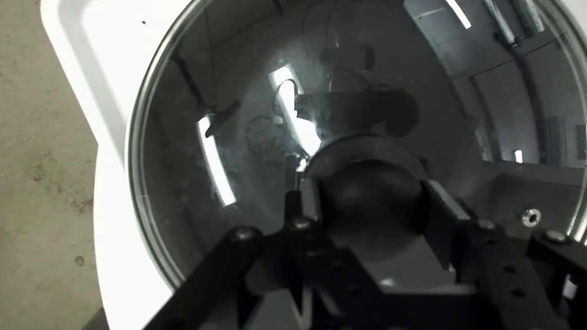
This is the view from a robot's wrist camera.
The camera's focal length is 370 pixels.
**Question:** How far away does pixel 2,12 sit from the point where this was shot?
**Answer:** 116.0 centimetres.

**Question:** Now determine: pixel 574,65 or pixel 281,261, which is farther from the camera?
**Answer:** Pixel 574,65.

**Question:** Please verify whether the lens is less than 20 centimetres from pixel 91,55. Return a boolean.
**Answer:** False

**Question:** what depth is pixel 137,275 at
**Answer:** 39.4 centimetres.

**Question:** Distance of pixel 71,148 from the lens?
**Answer:** 126.3 centimetres.

**Question:** Checking: how far is pixel 340,294 from my camera right now?
**Answer:** 8.8 centimetres.

